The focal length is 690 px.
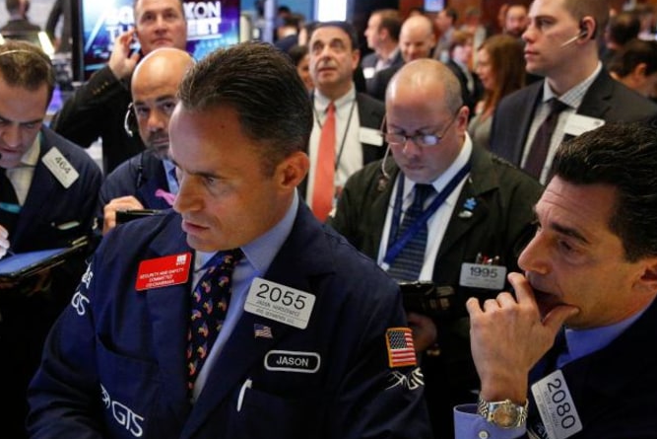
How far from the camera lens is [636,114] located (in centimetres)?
282

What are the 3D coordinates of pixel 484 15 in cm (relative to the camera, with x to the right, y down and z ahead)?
(275, -361, 1230)

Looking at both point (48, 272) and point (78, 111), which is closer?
point (48, 272)

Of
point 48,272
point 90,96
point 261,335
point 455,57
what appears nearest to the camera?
point 261,335

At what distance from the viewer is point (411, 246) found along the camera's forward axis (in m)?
2.26

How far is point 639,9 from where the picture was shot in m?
8.97

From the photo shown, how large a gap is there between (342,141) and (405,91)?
1.06m

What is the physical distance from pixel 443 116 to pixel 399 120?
0.47ft

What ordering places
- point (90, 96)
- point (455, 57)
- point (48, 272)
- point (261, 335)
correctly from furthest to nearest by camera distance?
1. point (455, 57)
2. point (90, 96)
3. point (48, 272)
4. point (261, 335)

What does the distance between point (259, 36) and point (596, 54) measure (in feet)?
16.3

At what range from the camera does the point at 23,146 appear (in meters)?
2.23

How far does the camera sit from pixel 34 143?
2332 mm

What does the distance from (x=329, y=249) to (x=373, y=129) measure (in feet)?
6.51

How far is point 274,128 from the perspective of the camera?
1.28 m

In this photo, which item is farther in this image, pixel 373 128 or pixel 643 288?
pixel 373 128

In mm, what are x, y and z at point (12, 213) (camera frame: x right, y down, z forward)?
(-1039, -19, 2255)

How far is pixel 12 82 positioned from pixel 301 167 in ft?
4.21

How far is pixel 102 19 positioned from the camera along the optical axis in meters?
3.82

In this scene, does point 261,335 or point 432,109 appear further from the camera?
point 432,109

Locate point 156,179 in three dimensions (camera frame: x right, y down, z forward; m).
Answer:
(-0.56, -0.13, 2.22)

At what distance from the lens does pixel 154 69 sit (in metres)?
2.24

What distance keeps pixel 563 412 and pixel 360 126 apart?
2.16 meters

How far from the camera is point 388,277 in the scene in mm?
1396
